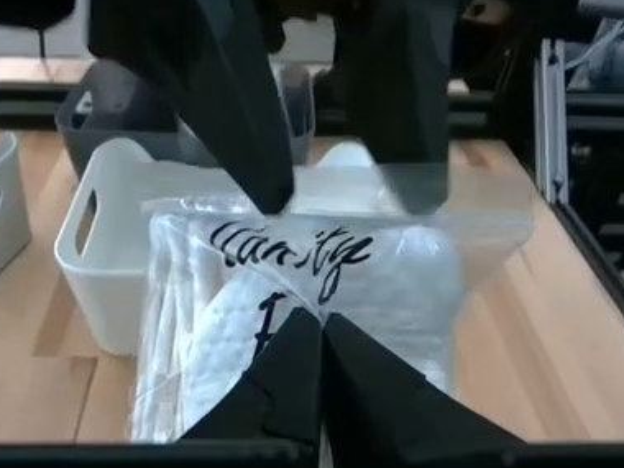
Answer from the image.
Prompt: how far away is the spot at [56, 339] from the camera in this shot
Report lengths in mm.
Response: 329

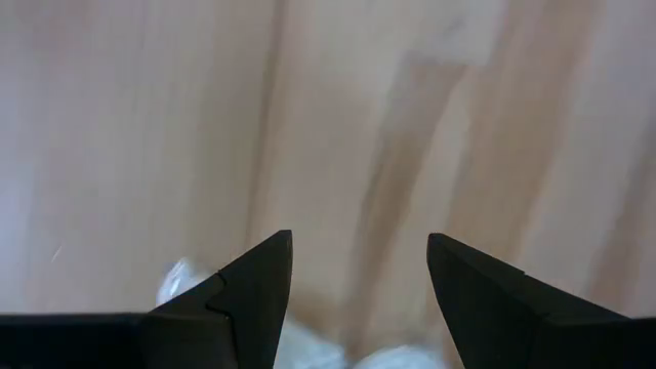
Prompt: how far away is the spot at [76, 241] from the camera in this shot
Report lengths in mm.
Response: 167

